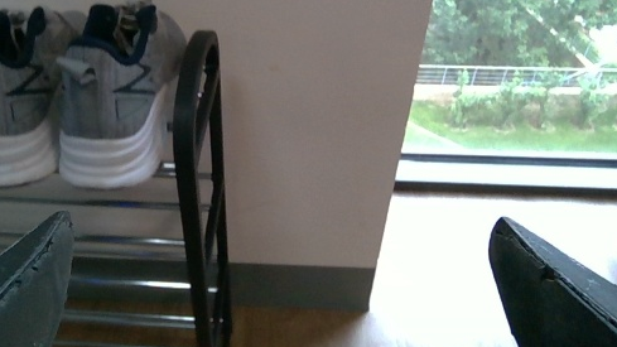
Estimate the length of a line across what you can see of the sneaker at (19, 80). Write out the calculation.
Actual span ~ 14.1 cm
Edges: (19, 13), (19, 183)
Span in the image = 183 - 13 = 170 px
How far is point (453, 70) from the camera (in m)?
0.97
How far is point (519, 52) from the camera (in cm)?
94.5
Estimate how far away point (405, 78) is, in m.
0.55
